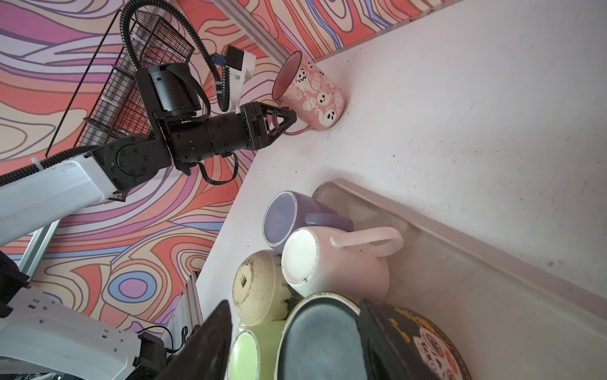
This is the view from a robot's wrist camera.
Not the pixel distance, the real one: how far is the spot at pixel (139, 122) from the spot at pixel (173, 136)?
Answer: I get 341 mm.
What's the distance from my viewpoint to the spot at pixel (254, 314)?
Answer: I'd say 264 mm.
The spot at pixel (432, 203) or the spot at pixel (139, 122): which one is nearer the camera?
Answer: The spot at pixel (432, 203) is the nearer one.
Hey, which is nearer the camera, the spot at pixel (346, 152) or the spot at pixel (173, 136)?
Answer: The spot at pixel (173, 136) is closer.
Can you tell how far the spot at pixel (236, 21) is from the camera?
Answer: Around 618 mm.
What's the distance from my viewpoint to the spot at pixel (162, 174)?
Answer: 622 mm from the camera.
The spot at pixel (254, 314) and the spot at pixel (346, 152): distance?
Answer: Roughly 270 mm.
